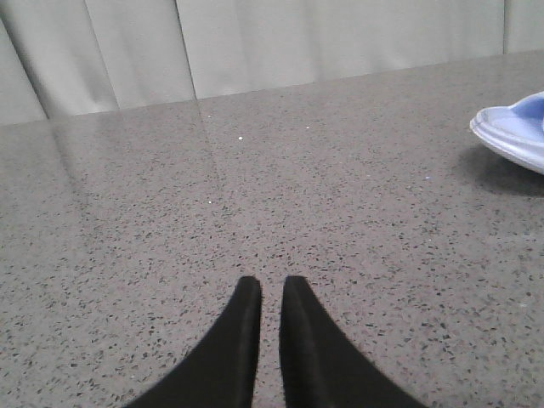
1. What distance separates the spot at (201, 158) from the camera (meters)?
~0.410 m.
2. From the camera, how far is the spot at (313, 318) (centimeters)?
~9.0 cm.
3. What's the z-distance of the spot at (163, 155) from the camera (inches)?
~17.0 in.
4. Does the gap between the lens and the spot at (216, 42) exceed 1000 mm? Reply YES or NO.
NO.
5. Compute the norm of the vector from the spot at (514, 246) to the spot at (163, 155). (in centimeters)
~32.4 cm.
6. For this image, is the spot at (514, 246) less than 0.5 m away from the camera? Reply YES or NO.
YES.
